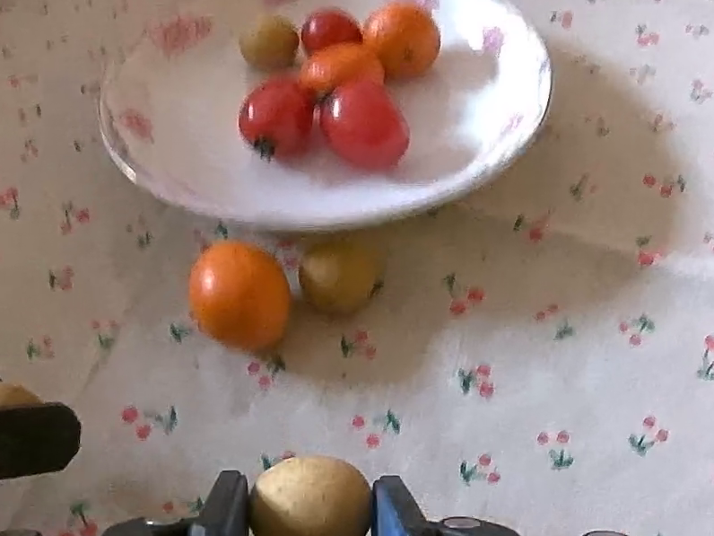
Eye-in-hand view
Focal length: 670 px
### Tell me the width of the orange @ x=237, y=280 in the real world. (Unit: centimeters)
3.3 cm

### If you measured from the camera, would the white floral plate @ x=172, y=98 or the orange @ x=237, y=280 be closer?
The orange

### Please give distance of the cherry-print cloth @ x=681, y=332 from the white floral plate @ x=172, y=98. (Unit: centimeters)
23.0 cm

